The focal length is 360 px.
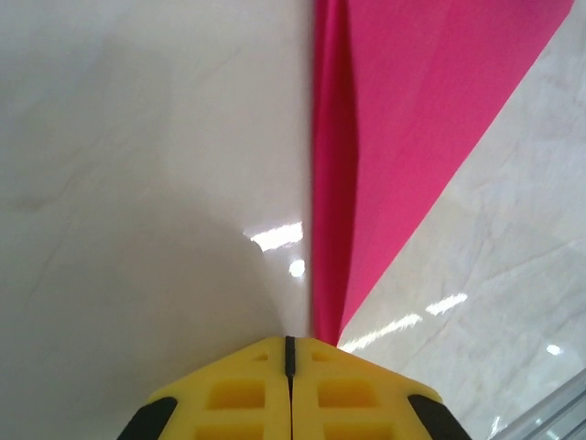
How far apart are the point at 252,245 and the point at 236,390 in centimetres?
3.1

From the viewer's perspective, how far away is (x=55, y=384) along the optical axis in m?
0.07

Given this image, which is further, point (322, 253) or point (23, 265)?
point (322, 253)

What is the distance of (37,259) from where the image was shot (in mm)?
64

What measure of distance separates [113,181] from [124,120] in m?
0.01

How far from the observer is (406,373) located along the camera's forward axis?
12.6 cm

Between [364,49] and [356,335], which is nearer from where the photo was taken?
[364,49]

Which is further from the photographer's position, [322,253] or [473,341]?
[473,341]

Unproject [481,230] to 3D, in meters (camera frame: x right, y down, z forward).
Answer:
(0.067, 0.003, 0.123)

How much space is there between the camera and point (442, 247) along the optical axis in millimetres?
116

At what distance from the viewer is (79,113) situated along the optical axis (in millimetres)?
61

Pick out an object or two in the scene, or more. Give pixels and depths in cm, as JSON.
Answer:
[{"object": "pale marbled worktop", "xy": [137, 137], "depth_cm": 6.6}]

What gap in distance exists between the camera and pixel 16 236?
0.202ft

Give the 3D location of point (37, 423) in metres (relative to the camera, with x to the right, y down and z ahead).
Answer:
(-0.051, 0.041, 0.072)

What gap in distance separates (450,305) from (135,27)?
0.12 m

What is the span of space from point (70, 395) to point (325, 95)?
0.274 ft

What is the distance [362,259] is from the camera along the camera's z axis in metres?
0.10

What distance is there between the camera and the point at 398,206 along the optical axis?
101 mm
